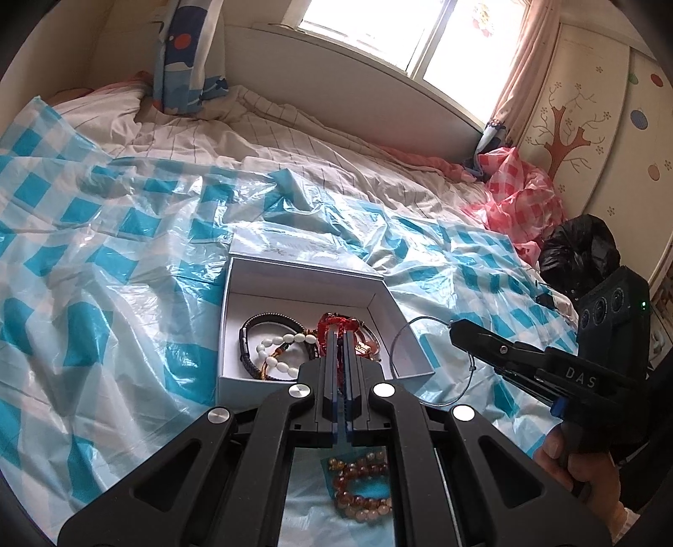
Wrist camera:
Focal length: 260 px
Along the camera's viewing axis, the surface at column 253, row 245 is 34 cm out.
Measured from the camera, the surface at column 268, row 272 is 27 cm away.
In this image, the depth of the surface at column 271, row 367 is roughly 19 cm.
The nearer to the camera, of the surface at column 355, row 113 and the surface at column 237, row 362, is the surface at column 237, row 362.
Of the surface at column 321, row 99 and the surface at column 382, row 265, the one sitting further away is the surface at column 321, row 99.
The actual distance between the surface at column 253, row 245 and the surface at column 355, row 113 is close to 88 cm.
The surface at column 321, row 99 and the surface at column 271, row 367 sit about 101 cm from each other.
